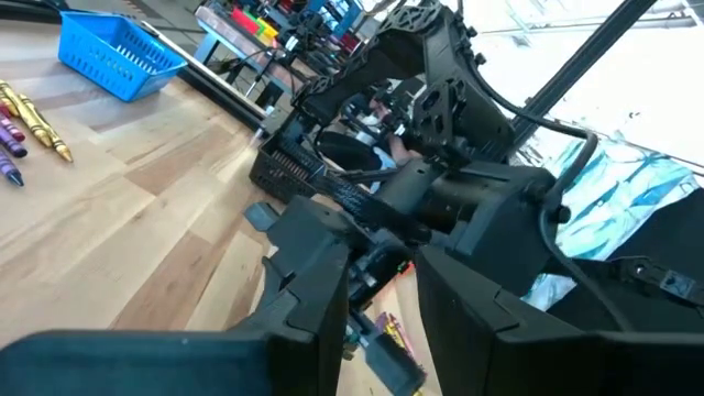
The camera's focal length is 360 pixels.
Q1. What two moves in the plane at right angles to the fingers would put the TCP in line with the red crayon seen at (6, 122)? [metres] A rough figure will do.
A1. left 0.31 m and up 0.01 m

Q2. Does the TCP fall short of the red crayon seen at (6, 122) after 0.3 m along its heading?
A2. no

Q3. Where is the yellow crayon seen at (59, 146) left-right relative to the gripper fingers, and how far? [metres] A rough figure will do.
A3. left 0.28 m

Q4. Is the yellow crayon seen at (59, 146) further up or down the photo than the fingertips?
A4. up

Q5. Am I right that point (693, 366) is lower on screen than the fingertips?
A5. yes

